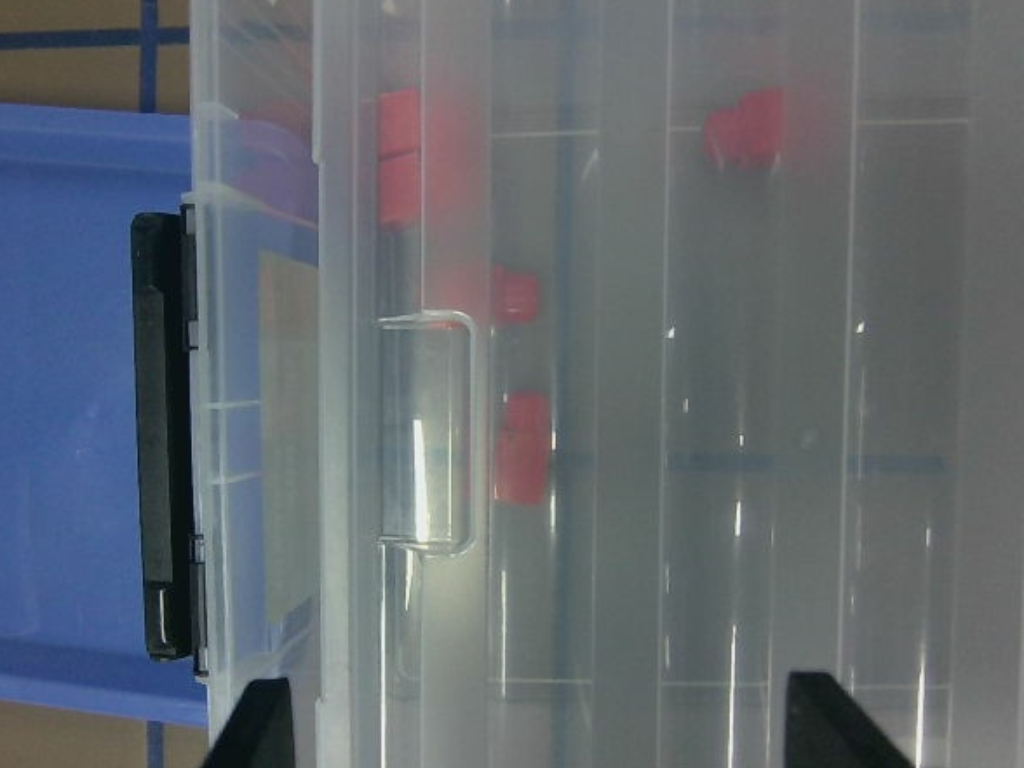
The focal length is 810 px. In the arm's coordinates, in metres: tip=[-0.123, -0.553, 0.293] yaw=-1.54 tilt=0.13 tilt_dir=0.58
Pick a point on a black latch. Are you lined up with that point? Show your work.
Black latch: at (162, 237)
Going straight down, the gripper lands at: (533, 503)
Error right in the image ≈ -0.136 m
Error up in the image ≈ 0.121 m
Image right, in the arm's axes = (cos(yaw), sin(yaw)) = (cos(-1.54), sin(-1.54)) = (0.031, -1.000)
Image up, in the arm's axes = (-sin(yaw), cos(yaw)) = (1.000, 0.031)
Move = error right × image right + error up × image up = -0.136 × (0.031, -1.000) + 0.121 × (1.000, 0.031) = (0.117, 0.140) m
New position = tip + move = (-0.123, -0.553) + (0.117, 0.140) = (-0.006, -0.413) m
Length of the move = √(0.117² + 0.140²) = 0.182 m
Lined up (within 0.02 m)? 0.182 ≥ 0.02, so no
